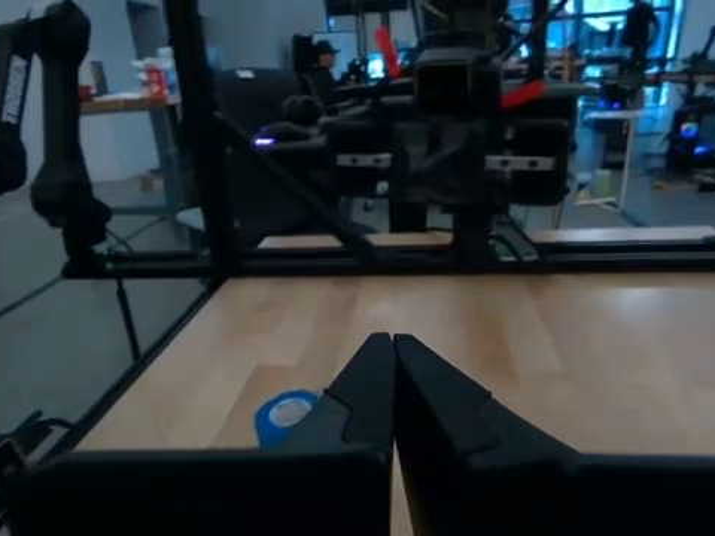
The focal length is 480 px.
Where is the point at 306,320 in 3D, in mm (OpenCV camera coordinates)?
(-63, 64, 584)

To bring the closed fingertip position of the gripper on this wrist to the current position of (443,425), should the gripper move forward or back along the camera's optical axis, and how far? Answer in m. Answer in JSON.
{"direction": "back", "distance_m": 0.042}

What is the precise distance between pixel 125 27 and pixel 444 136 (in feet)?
18.157

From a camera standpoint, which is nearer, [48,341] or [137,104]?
[48,341]

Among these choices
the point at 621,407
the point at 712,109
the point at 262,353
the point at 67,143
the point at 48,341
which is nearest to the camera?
the point at 621,407

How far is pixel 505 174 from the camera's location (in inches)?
15.17

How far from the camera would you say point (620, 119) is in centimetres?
410.7

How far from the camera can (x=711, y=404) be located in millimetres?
399

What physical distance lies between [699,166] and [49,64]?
5047mm

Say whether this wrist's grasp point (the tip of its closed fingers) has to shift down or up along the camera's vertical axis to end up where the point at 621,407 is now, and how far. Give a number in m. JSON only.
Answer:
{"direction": "down", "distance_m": 0.097}

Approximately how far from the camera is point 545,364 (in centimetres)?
46.7

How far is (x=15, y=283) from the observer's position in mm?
2771

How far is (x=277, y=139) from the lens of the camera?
3.537ft

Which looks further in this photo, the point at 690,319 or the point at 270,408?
the point at 690,319

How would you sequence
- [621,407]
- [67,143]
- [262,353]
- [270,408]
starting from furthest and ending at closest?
[67,143], [262,353], [621,407], [270,408]

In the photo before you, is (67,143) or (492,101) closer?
(492,101)

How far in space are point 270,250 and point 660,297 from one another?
53.5 centimetres

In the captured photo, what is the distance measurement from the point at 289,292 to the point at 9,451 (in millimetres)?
374

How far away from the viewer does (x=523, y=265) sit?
2.154ft

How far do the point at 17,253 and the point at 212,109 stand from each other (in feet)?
11.370

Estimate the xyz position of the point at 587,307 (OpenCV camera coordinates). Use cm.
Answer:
(26.7, 4.6, 56.4)

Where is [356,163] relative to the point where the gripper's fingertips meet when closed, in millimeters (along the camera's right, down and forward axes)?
(-9, -108, 300)

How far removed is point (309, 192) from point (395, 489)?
435 mm

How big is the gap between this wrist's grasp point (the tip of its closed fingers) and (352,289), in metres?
0.548

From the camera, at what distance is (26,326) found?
2275 mm

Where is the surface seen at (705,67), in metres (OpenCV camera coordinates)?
(3.096, -1.786, 4.340)

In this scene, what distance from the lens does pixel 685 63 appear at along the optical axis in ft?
14.576
